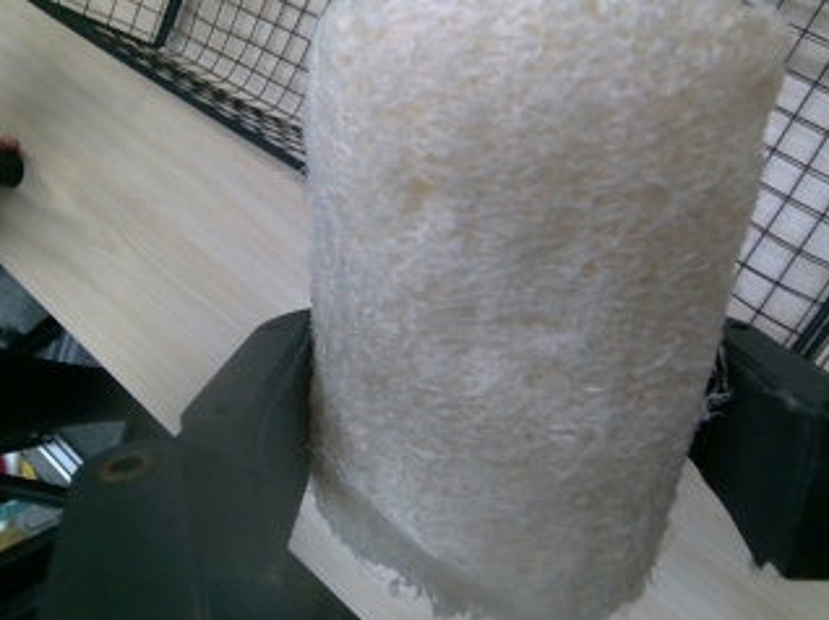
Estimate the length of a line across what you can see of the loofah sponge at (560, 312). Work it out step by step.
Physical size ≈ 5.1 cm
Edges: (314, 312), (723, 312)
Size in the image = 723 - 314 = 409 px
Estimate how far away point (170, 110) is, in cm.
33.2
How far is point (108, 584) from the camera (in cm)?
4.9
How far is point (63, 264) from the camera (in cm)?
37.5
